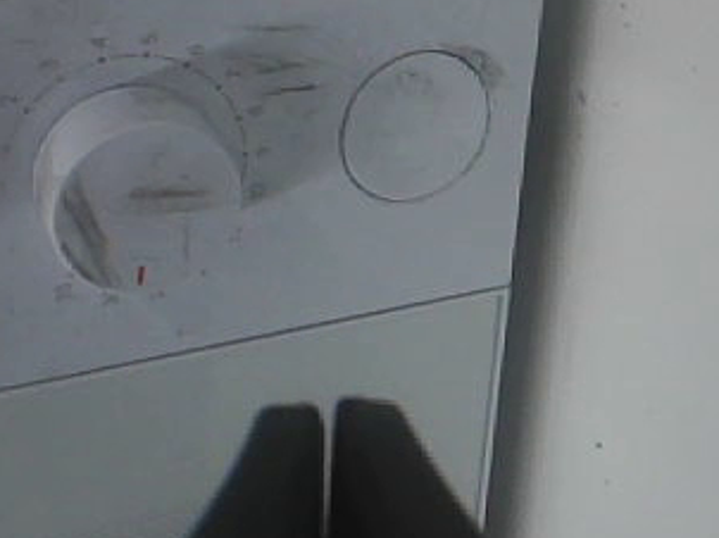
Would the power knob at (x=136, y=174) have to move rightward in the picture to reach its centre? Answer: yes
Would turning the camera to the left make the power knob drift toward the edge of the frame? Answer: no
